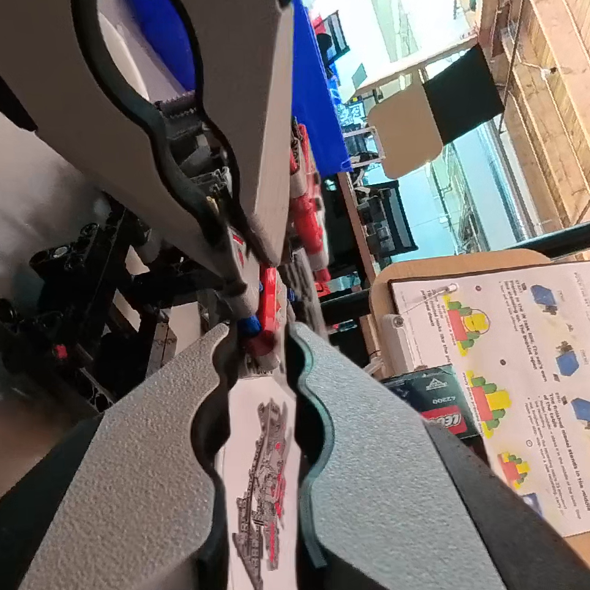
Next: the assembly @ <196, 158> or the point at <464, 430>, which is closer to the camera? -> The assembly @ <196, 158>
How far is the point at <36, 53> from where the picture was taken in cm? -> About 10.8 cm
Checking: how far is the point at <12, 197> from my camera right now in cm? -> About 16.3 cm
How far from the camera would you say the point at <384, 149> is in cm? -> About 212.8 cm
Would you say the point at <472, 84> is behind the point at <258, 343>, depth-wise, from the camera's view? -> Yep
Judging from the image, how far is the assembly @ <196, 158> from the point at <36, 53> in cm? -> About 9.0 cm
